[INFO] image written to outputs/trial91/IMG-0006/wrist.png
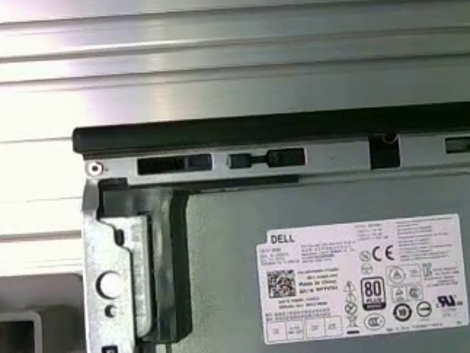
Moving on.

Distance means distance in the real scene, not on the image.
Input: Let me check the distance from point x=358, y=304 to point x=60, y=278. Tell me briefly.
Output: 23.5 cm or so.
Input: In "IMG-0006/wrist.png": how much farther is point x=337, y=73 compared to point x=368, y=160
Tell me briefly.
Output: Something like 17.6 cm.
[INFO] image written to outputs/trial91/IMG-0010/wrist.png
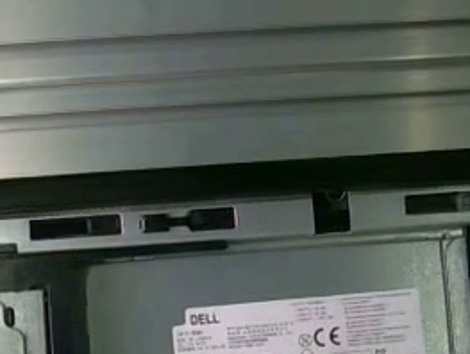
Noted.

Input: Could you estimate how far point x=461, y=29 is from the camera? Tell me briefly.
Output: About 42.1 cm from the camera.
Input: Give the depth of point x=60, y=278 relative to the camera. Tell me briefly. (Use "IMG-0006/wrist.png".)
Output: Approximately 38.3 cm.
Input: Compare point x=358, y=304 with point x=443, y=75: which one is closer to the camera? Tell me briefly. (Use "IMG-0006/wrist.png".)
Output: The nearer one is point x=358, y=304.
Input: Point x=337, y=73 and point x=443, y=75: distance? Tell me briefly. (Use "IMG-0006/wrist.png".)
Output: Estimated: 7.1 cm.
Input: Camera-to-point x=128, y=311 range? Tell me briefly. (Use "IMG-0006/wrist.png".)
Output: The camera is 20.5 cm from point x=128, y=311.
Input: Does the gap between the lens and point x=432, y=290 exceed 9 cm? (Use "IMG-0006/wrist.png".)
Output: Yes.
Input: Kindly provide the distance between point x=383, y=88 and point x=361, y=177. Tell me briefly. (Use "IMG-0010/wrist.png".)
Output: Best guess: 20.1 cm.
